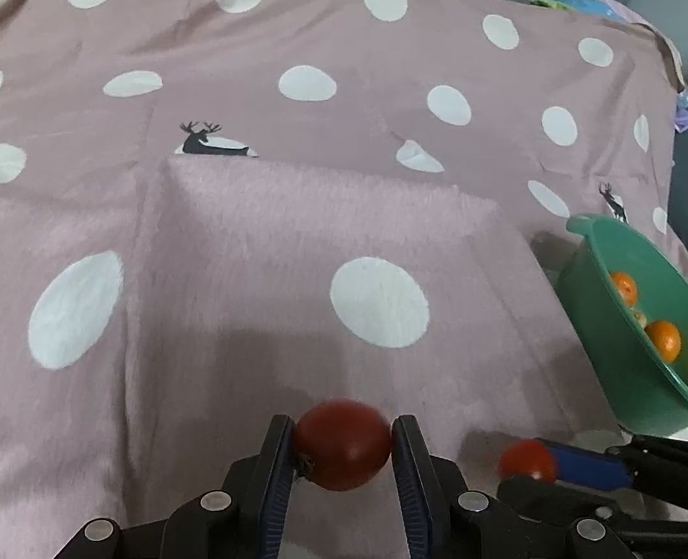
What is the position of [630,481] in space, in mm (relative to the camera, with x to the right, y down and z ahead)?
(137, 91, 134)

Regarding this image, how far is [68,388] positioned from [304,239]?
0.176 meters

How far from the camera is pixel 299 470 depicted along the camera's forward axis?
0.103 meters

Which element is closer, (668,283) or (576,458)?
(576,458)

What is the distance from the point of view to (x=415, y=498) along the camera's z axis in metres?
0.078

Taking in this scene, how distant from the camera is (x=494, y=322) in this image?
260mm

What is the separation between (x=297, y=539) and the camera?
147mm

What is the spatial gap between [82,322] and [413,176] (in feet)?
0.889

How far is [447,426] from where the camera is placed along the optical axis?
20.8 centimetres

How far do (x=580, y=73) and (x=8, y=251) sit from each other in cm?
78.4

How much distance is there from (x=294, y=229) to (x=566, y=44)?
0.632 metres

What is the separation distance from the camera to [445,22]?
49.7 centimetres

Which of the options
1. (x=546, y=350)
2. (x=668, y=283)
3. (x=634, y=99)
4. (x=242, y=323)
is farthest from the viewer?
(x=634, y=99)

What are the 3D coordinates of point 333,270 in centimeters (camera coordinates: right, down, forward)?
(-0.7, -0.6, 26.3)

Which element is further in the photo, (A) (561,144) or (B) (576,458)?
(A) (561,144)

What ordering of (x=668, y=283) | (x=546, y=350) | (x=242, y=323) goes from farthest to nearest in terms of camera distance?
(x=668, y=283) → (x=546, y=350) → (x=242, y=323)

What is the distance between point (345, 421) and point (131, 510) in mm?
95

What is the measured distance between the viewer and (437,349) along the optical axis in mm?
243

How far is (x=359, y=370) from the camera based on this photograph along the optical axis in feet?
0.717

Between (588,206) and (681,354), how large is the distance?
0.290 metres

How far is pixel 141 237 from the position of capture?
0.649 feet

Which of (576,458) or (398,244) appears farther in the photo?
(398,244)

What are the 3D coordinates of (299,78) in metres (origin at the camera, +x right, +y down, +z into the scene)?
(-0.053, -0.244, 0.435)
